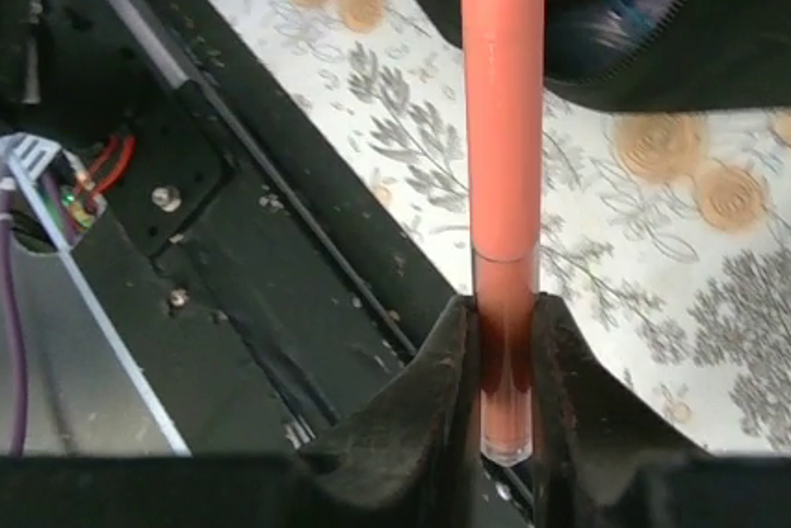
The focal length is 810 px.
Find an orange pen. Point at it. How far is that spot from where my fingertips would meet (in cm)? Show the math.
Where the fingertips would meet: pixel (506, 313), depth ≈ 14.9 cm
Orange pen: pixel (511, 149), depth ≈ 12.1 cm
Forward = object depth − fingertip depth = 12.1 − 14.9 = -2.8 cm
Right of the fingertips ≈ 0.1 cm
Down from the fingertips ≈ -2.8 cm
Straight-line distance = √(forward² + right² + down²) = √((-2.8)² + 0.1² + (-2.8)²) = 4.0 cm
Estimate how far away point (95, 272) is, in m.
0.453
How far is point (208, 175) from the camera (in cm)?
42.9
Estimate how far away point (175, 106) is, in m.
0.446
